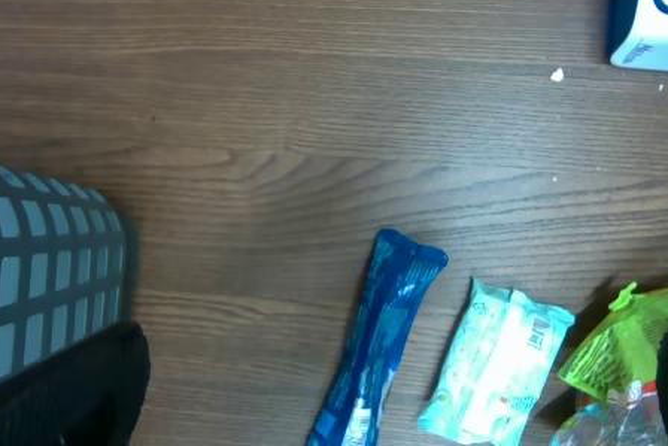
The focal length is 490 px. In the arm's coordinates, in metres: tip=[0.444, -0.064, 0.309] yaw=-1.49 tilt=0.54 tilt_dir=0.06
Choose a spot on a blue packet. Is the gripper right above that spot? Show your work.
Blue packet: at (409, 264)
Spot straight below the gripper: (389, 252)
Error right in the image ≈ 0.015 m
Error up in the image ≈ -0.008 m
Image right, in the arm's axes = (cos(yaw), sin(yaw)) = (cos(-1.49), sin(-1.49)) = (0.081, -0.997)
Image up, in the arm's axes = (-sin(yaw), cos(yaw)) = (0.997, 0.081)
Move = error right * image right + error up * image up = 0.015 * (0.081, -0.997) + (-0.008) * (0.997, 0.081) = (-0.007, -0.016) m
Target = tip + move = (0.444, -0.064) + (-0.007, -0.016) = (0.437, -0.080) m
Distance to move = sqrt((-0.007)^2 + (-0.016)^2) = 0.017 m
Lined up (within 0.02 m)? 0.017 < 0.02, so yes
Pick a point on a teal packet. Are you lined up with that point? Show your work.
Teal packet: at (510, 333)
Spot straight below the gripper: (389, 252)
Error right in the image ≈ 0.093 m
Error up in the image ≈ -0.060 m
Image right, in the arm's axes = (cos(yaw), sin(yaw)) = (cos(-1.49), sin(-1.49)) = (0.081, -0.997)
Image up, in the arm's axes = (-sin(yaw), cos(yaw)) = (0.997, 0.081)
Move = error right * image right + error up * image up = 0.093 * (0.081, -0.997) + (-0.060) * (0.997, 0.081) = (-0.052, -0.098) m
Target = tip + move = (0.444, -0.064) + (-0.052, -0.098) = (0.392, -0.162) m
Distance to move = sqrt((-0.052)^2 + (-0.098)^2) = 0.111 m
Lined up (within 0.02 m)? 0.111 >= 0.02, so no
